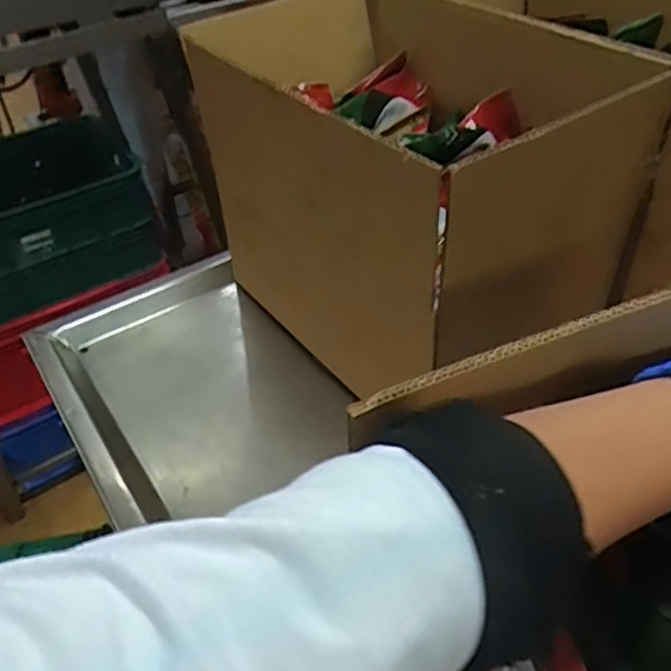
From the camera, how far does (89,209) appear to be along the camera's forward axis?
1.309 meters

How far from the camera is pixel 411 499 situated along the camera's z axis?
212mm

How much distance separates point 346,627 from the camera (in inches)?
7.39

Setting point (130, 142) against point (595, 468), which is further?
point (130, 142)

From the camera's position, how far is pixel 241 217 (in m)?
0.815

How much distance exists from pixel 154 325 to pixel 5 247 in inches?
22.47

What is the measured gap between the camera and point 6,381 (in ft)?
4.535

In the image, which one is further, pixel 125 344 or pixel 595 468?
pixel 125 344

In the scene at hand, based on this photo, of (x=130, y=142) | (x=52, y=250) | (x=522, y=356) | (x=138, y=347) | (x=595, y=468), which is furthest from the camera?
(x=130, y=142)

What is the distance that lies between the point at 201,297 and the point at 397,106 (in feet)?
1.175

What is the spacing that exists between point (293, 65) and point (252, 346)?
1.151 ft

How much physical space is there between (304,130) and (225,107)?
6.89 inches

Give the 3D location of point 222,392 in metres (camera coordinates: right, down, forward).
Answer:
(-0.140, 0.070, 0.806)

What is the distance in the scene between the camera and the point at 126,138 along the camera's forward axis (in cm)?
208.1

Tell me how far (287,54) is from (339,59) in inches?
3.25

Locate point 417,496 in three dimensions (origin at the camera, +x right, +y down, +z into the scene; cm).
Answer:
(2.7, 5.2, 21.4)

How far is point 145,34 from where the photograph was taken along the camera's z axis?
3.851 feet

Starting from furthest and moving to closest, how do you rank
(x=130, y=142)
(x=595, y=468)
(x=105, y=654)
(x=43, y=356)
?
(x=130, y=142)
(x=43, y=356)
(x=595, y=468)
(x=105, y=654)

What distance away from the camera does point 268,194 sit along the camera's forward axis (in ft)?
2.318

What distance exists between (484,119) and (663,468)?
0.531 metres

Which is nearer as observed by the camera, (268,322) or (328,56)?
(328,56)

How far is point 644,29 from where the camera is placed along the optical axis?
2.656 ft

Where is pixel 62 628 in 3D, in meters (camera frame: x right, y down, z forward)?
(-0.070, 0.075, 0.166)
